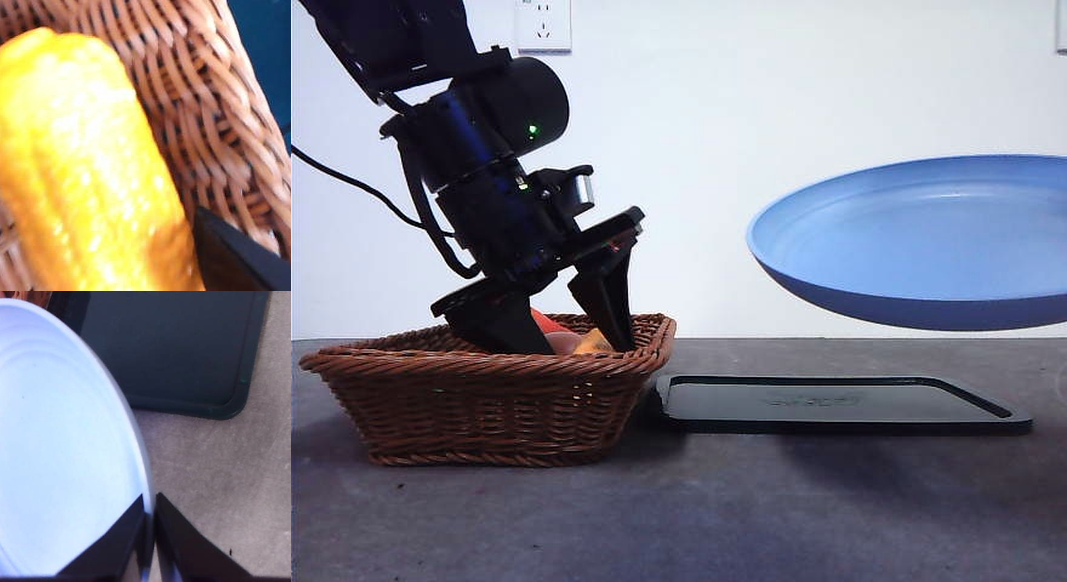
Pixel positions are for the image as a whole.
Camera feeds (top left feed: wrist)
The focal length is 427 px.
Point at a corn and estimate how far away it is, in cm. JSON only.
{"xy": [86, 203], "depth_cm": 10.3}
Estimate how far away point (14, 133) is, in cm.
10.2
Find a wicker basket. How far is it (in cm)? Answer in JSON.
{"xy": [189, 80], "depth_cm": 12.1}
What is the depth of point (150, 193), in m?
0.11
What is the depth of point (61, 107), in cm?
10.2
